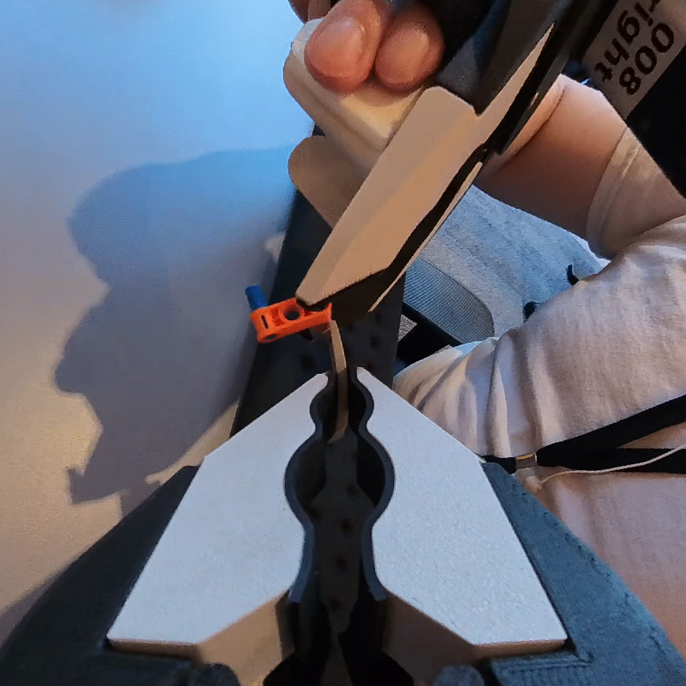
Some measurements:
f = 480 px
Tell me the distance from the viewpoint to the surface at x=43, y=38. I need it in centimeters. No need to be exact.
About 29 cm.

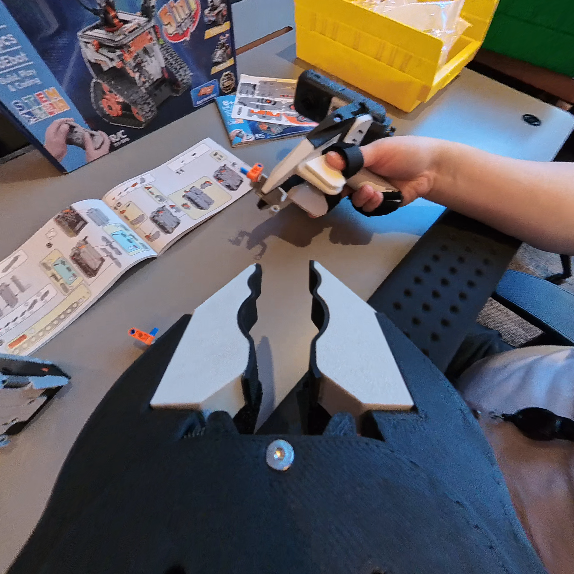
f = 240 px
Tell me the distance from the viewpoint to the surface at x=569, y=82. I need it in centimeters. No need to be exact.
About 47 cm.

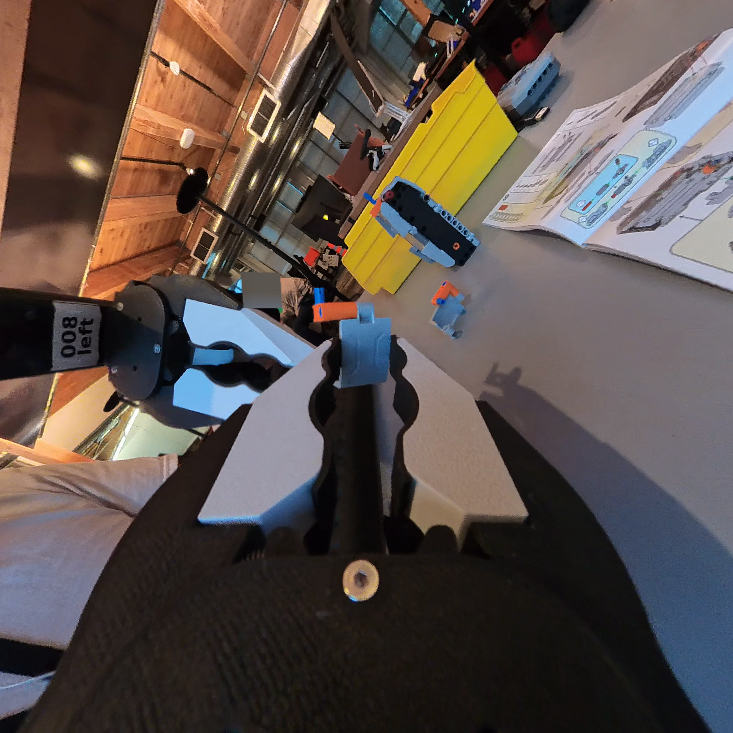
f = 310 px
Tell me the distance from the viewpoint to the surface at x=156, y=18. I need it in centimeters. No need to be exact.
About 198 cm.

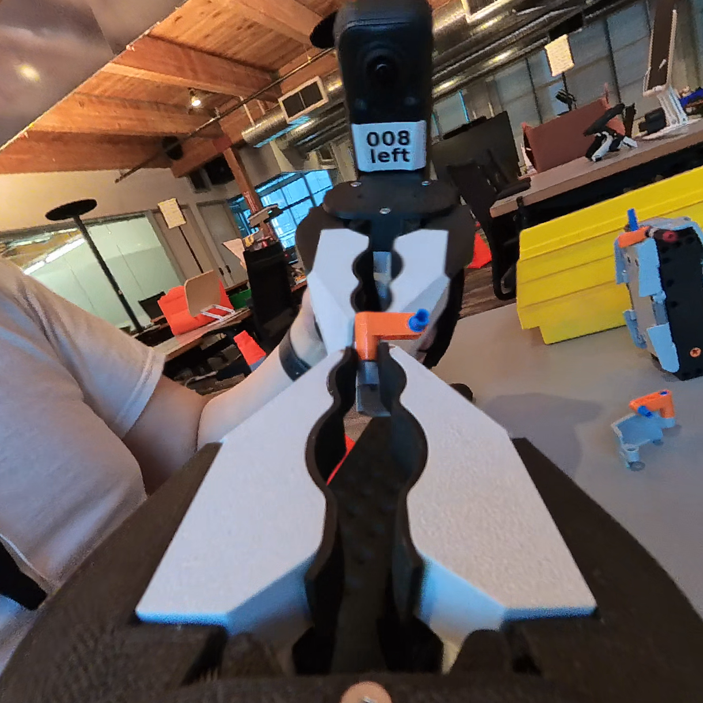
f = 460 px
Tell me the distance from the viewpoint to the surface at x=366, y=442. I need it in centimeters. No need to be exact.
About 41 cm.

